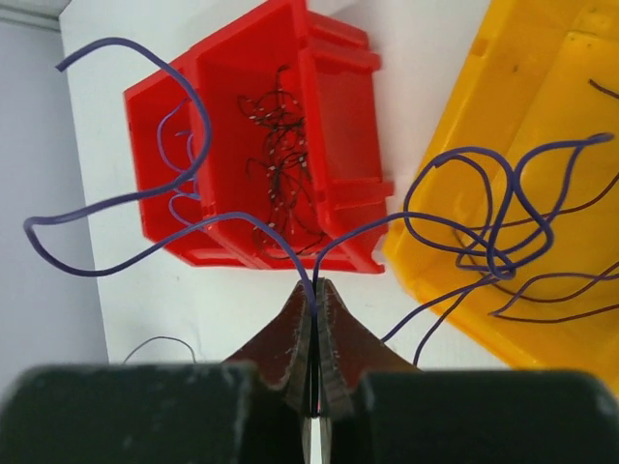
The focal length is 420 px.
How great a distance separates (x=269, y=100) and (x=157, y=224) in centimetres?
16.9

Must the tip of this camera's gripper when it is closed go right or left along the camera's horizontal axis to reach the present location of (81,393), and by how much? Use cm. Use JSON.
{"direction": "left", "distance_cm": 1.7}

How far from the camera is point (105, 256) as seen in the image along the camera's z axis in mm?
692

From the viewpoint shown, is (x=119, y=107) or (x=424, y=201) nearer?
(x=424, y=201)

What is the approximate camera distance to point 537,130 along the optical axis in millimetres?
228

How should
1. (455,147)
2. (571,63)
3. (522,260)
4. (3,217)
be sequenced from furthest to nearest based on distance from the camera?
(3,217)
(522,260)
(571,63)
(455,147)

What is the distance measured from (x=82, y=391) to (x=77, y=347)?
2.838 feet

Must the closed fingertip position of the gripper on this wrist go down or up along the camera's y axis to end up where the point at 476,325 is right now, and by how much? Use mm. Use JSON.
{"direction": "down", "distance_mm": 33}

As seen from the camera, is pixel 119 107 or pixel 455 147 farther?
pixel 119 107

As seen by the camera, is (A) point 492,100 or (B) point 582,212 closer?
(A) point 492,100

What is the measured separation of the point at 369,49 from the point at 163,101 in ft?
0.667

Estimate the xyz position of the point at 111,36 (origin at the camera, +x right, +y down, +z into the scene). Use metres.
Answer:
(-0.273, -0.269, 0.571)

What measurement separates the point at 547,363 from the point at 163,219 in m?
0.349

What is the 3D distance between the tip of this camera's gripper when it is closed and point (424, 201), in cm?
8.3

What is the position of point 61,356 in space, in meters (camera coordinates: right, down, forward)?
(-0.448, 0.223, 0.749)

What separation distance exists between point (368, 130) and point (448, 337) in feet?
0.511

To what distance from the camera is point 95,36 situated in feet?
1.996

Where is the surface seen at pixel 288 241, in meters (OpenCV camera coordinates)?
(-0.018, 0.007, 0.343)

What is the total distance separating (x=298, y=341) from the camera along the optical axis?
0.086 metres

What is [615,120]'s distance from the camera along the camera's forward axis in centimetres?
20.4

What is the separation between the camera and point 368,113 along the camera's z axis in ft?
0.965

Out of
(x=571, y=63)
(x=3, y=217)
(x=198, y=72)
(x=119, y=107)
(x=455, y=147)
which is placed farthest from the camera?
(x=3, y=217)

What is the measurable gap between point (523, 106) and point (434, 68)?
7.0 centimetres

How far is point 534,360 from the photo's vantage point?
0.672 feet

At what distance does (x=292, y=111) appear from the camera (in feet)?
1.130

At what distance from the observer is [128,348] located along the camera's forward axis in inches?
26.67

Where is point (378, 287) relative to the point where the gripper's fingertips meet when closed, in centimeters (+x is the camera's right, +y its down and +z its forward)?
(5.2, 2.5, 17.1)
